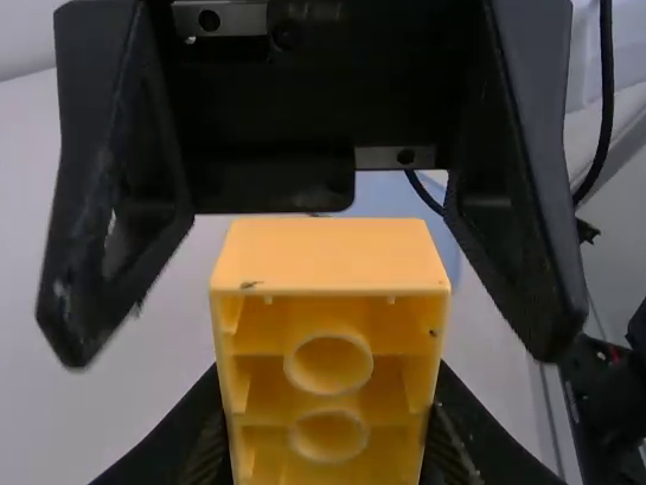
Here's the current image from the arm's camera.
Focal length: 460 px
[request] How should I move — left/right, up/down — so the gripper aims at the block near (330, 272)?
[reply] Just 0.0 centimeters to the right and 3.7 centimeters up.
